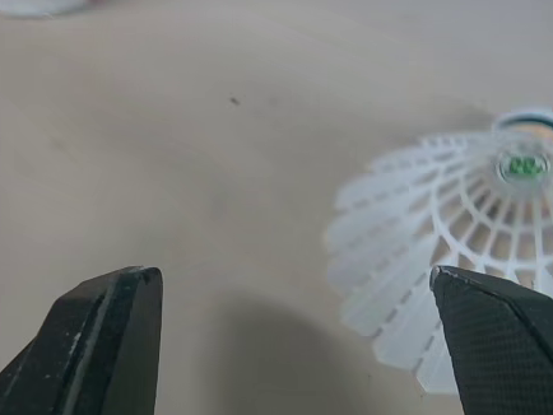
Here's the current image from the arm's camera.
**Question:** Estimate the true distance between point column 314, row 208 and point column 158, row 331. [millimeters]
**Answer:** 58 millimeters

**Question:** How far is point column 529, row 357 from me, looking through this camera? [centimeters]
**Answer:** 7.0 centimeters

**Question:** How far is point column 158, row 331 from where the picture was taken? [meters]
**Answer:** 0.098 meters

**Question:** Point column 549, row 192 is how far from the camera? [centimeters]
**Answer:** 14.2 centimeters

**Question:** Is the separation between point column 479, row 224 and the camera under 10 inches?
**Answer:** yes

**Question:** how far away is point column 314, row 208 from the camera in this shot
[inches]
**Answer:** 5.5 inches

